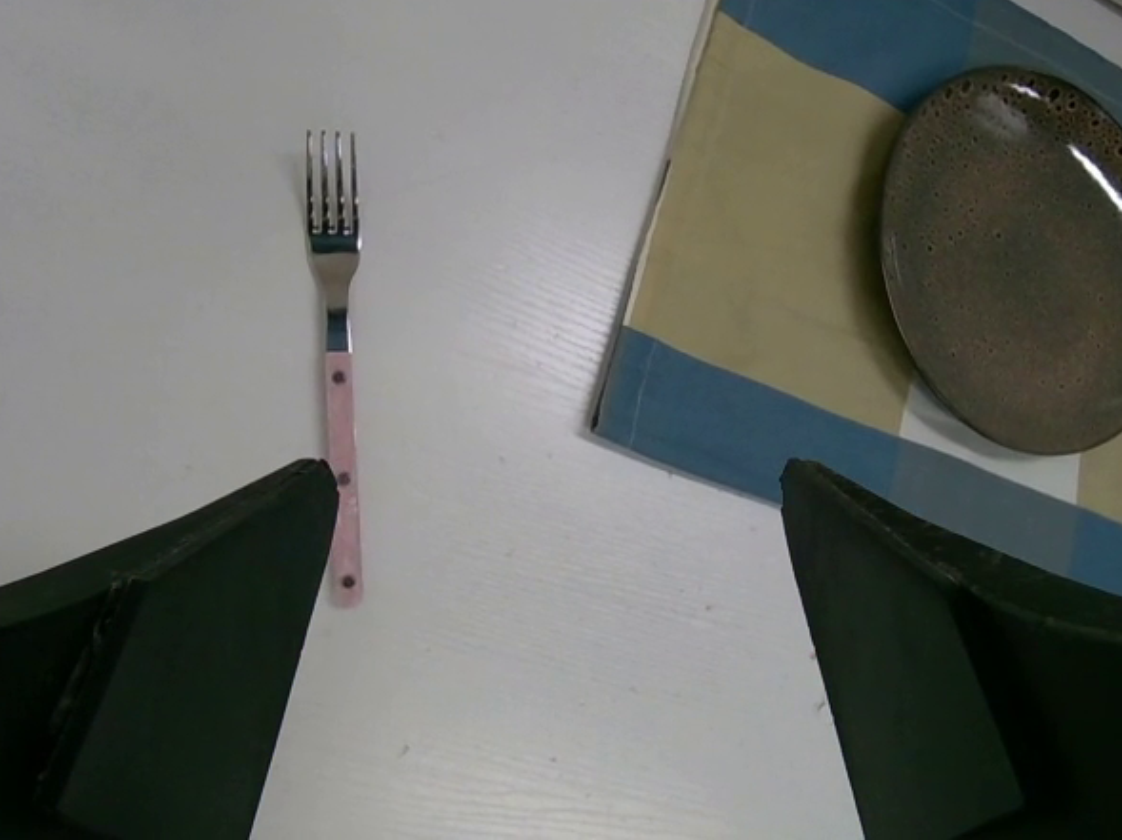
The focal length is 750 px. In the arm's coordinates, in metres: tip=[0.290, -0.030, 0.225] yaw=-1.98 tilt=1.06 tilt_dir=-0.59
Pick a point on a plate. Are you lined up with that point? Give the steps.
Plate: pixel (1029, 260)
Spot straight below the gripper: (438, 489)
Error right in the image ≈ 0.364 m
Error up in the image ≈ 0.140 m
Image right, in the arm's axes = (cos(yaw), sin(yaw)) = (cos(-1.98), sin(-1.98)) = (-0.398, -0.917)
Image up, in the arm's axes = (-sin(yaw), cos(yaw)) = (0.917, -0.398)
Move = error right * image right + error up * image up = 0.364 * (-0.398, -0.917) + 0.140 * (0.917, -0.398) = (-0.016, -0.390) m
Target = tip + move = (0.290, -0.030) + (-0.016, -0.390) = (0.274, -0.420) m
Length of the move = sqrt((-0.016)^2 + (-0.390)^2) = 0.390 m
Lined up (within 0.02 m)? 0.390 >= 0.02, so no
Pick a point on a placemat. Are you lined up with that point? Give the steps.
Placemat: pixel (772, 288)
Spot straight below the gripper: (438, 489)
Error right in the image ≈ 0.181 m
Error up in the image ≈ 0.109 m
Image right, in the arm's axes = (cos(yaw), sin(yaw)) = (cos(-1.98), sin(-1.98)) = (-0.398, -0.917)
Image up, in the arm's axes = (-sin(yaw), cos(yaw)) = (0.917, -0.398)
Move = error right * image right + error up * image up = 0.181 * (-0.398, -0.917) + 0.109 * (0.917, -0.398) = (0.028, -0.209) m
Target = tip + move = (0.290, -0.030) + (0.028, -0.209) = (0.318, -0.239) m
Length of the move = sqrt(0.028^2 + (-0.209)^2) = 0.211 m
Lined up (within 0.02 m)? 0.211 >= 0.02, so no
